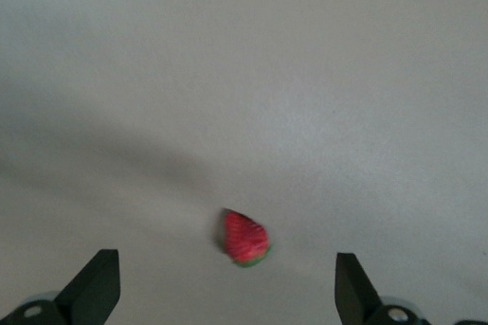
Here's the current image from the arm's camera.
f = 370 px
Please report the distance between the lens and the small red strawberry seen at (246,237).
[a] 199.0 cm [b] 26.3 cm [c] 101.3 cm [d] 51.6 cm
b
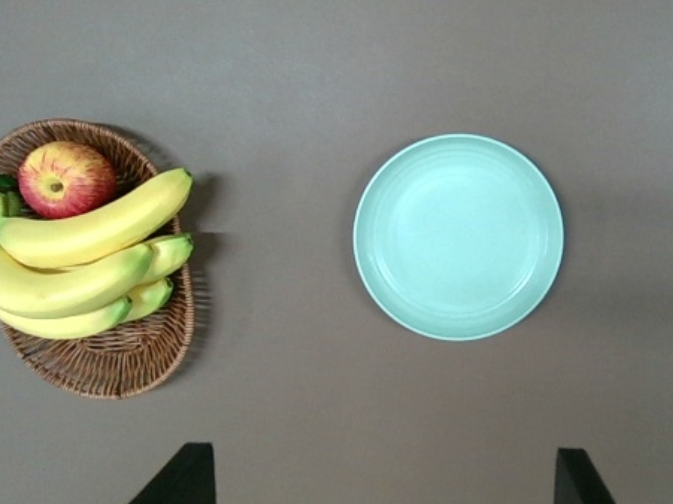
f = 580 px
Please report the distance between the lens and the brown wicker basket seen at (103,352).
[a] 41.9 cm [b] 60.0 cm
b
